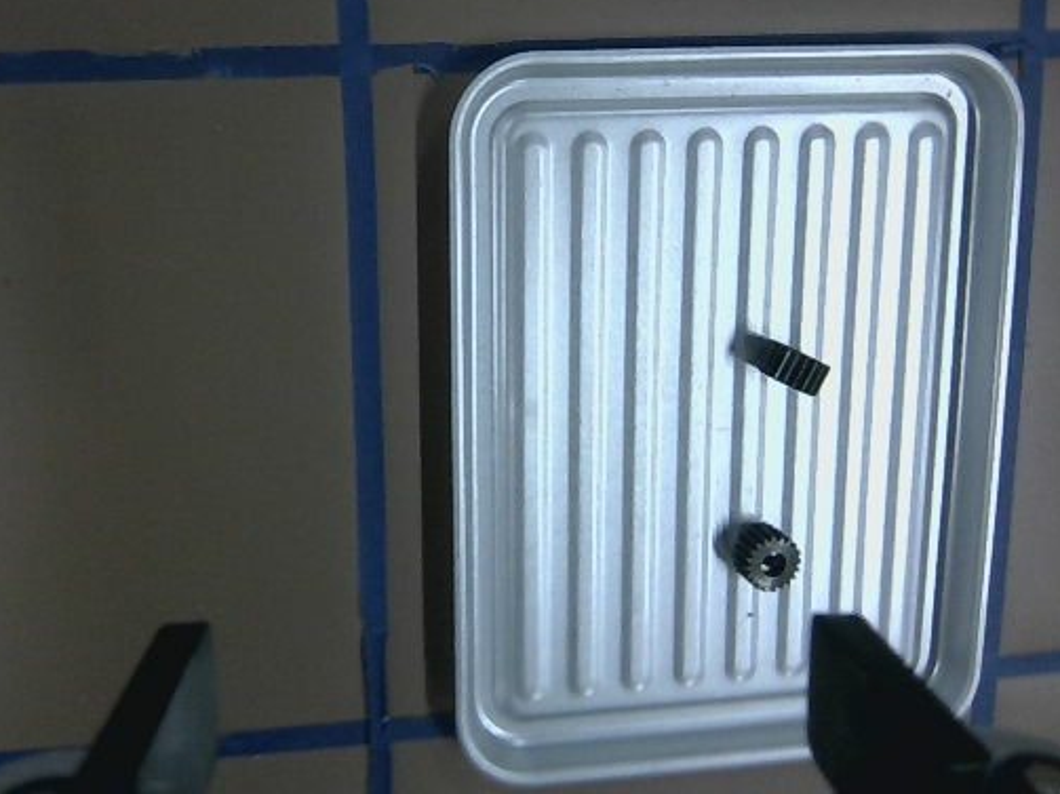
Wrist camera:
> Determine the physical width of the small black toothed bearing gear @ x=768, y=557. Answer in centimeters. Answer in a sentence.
The breadth of the small black toothed bearing gear @ x=768, y=557 is about 2.5 centimeters.
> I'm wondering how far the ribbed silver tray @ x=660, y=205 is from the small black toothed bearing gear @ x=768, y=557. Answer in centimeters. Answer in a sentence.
The vector from the small black toothed bearing gear @ x=768, y=557 to the ribbed silver tray @ x=660, y=205 has a length of 13.6 centimeters.
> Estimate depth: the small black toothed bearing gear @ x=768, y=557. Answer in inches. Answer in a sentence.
The depth of the small black toothed bearing gear @ x=768, y=557 is 14.1 inches.
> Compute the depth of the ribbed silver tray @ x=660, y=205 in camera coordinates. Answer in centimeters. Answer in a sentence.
Relative to the camera, the ribbed silver tray @ x=660, y=205 sits at a depth of 33.5 centimeters.
